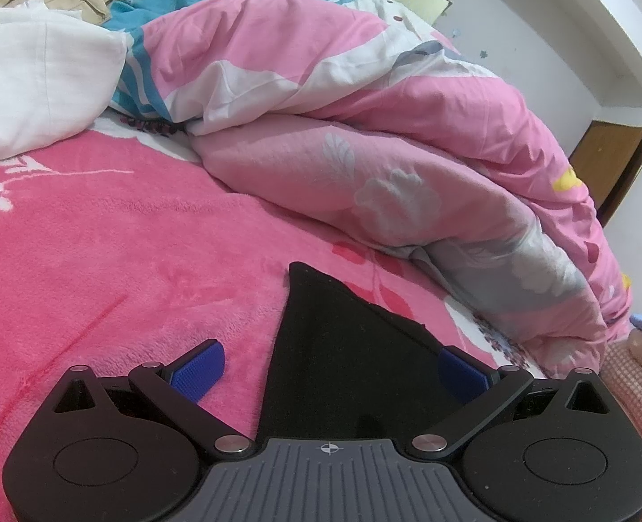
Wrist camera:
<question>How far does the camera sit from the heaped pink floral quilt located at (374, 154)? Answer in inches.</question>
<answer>12.4 in.</answer>
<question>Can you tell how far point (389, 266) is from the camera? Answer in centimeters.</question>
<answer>40.4 cm.</answer>
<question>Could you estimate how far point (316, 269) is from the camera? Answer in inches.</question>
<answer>11.3 in.</answer>
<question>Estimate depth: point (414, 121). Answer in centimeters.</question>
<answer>31.7 cm.</answer>
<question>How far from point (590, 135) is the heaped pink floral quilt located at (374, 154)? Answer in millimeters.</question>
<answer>2965 mm.</answer>
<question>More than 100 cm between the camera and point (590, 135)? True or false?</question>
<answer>True.</answer>
